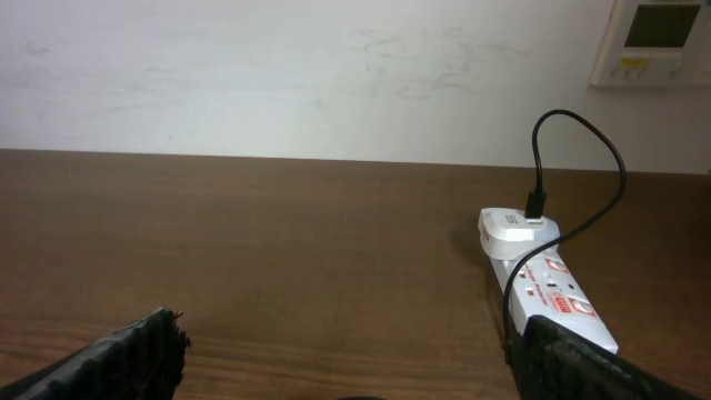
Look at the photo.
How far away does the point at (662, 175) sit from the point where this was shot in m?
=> 0.602
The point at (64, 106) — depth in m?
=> 0.623
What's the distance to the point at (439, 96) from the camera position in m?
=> 0.574
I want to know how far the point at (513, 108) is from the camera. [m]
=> 0.575
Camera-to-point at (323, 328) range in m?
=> 0.314
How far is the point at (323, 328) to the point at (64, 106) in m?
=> 0.631
